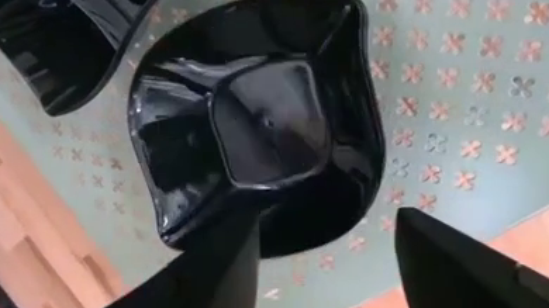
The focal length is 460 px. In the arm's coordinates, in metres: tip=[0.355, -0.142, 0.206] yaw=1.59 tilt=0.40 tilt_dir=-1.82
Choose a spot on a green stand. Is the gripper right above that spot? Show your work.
Green stand: at (493, 49)
Spot straight below the gripper: (366, 180)
Offset right in the picture: about 0.033 m
Offset up in the picture: about 0.039 m
Picture right, in the arm's axes = (cos(yaw), sin(yaw)) = (cos(1.59), sin(1.59)) = (-0.019, 1.000)
Picture up, in the arm's axes = (-sin(yaw), cos(yaw)) = (-1.000, -0.019)
Move = offset right * picture right + offset up * picture up = 0.033 * (-0.019, 1.000) + 0.039 * (-1.000, -0.019) = (-0.040, 0.032) m
Goal = tip + move = (0.355, -0.142) + (-0.040, 0.032) = (0.315, -0.110) m
Length of the move = sqrt((-0.040)^2 + 0.032^2) = 0.051 m
Lined up (within 0.02 m)? 0.051 >= 0.02, so no
